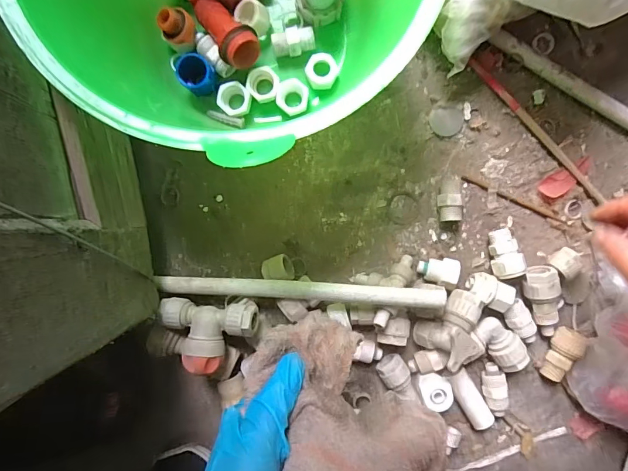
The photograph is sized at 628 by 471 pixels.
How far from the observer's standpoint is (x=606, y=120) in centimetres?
39.4

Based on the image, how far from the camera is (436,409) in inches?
14.66

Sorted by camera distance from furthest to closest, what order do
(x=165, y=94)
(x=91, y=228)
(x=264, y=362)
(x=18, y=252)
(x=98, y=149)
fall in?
(x=165, y=94)
(x=98, y=149)
(x=91, y=228)
(x=264, y=362)
(x=18, y=252)

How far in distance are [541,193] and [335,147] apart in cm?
21.0

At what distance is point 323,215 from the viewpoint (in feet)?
1.327

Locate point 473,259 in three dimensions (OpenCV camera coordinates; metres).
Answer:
(0.163, 0.024, 0.406)

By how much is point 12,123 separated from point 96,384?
11.45 inches

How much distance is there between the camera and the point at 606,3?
0.263 m

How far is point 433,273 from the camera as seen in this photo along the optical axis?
38.7 centimetres

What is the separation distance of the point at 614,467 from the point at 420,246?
1.015ft

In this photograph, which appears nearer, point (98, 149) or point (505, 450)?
point (98, 149)

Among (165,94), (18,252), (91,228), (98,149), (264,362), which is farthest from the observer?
(165,94)

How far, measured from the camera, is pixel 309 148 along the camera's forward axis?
0.400 meters

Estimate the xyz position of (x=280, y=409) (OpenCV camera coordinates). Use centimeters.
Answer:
(-1.8, 9.5, 21.8)

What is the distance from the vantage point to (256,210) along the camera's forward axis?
15.99 inches

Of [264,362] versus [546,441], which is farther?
[546,441]

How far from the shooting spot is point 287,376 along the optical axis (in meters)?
0.230

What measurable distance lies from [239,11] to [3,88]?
214mm

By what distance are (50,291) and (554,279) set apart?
0.403 meters

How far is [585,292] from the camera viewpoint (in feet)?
1.345

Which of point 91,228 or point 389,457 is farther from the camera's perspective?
point 91,228

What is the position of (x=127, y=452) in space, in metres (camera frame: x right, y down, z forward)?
(-0.211, 0.246, 0.460)

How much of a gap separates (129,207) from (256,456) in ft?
0.762
